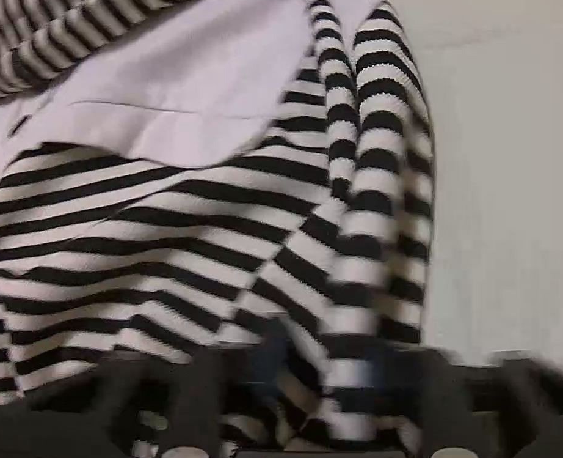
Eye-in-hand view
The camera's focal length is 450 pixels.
Could you estimate how much farther the spot at pixel 116,153 is from the camera than the spot at pixel 274,188?
0.043 m
Could you estimate how much farther the spot at pixel 365,14 is from the camera than the spot at pixel 447,215?
0.032 m
Could you estimate how much farther the spot at pixel 533,123 is from the camera than the spot at pixel 77,385?
0.097 m
how far away is the spot at pixel 36,153 from the camera in this shot
0.236 m
